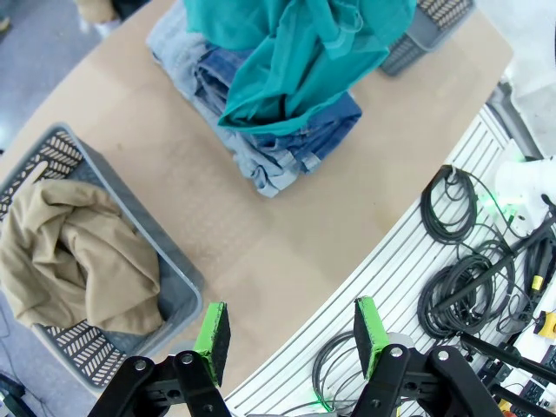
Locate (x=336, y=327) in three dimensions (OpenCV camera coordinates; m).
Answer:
(0.127, 0.254, 0.638)

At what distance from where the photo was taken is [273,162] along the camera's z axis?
1.407 ft

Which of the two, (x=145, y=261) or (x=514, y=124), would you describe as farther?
(x=514, y=124)

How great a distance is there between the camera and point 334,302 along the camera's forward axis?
0.637 m

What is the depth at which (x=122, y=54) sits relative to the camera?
457 millimetres

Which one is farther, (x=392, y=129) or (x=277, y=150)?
(x=392, y=129)

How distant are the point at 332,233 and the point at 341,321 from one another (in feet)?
0.830

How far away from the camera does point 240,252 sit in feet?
1.561

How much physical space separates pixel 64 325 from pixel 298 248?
14.82 inches

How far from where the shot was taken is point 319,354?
62.6cm

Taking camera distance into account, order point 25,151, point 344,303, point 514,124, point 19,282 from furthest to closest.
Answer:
1. point 514,124
2. point 344,303
3. point 25,151
4. point 19,282

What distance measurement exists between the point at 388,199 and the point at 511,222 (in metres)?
0.441

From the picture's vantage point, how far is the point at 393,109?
1.682 feet

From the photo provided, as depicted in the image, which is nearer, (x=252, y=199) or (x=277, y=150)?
(x=277, y=150)

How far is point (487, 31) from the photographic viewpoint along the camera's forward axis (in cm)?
55.5

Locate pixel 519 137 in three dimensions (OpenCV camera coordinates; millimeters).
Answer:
(1569, -465, 1591)

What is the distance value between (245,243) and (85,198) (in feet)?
0.792

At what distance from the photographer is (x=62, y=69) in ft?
4.109

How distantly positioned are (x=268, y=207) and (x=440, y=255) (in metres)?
0.457

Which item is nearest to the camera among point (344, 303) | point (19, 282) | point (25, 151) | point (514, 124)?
point (19, 282)

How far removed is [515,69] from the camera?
137.2 cm

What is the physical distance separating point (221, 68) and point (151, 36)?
159 mm

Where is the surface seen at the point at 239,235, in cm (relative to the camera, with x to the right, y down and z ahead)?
(-5.7, 4.0, 47.6)
